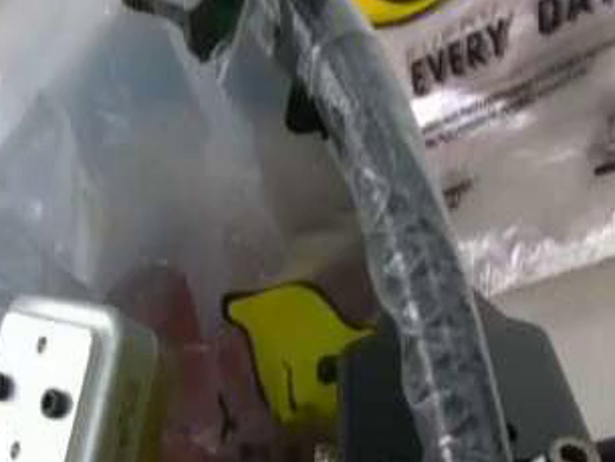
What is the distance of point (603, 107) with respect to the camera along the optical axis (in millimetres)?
352

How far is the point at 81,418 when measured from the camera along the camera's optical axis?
162 mm

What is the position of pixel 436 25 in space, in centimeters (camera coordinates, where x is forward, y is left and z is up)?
(38.0, -7.5, 8.8)

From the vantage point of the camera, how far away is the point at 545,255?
0.390 metres

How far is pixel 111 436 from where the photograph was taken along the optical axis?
165 millimetres

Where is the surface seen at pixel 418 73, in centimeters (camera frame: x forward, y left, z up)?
(39.5, -6.7, 7.0)

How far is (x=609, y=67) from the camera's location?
1.127 ft

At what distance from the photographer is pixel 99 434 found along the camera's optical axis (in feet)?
0.533

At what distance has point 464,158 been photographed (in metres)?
0.395

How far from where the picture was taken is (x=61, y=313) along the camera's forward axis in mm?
170

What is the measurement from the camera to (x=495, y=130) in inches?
15.02

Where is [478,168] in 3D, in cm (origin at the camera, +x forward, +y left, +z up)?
(39.3, -10.4, 2.8)

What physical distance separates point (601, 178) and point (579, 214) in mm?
21
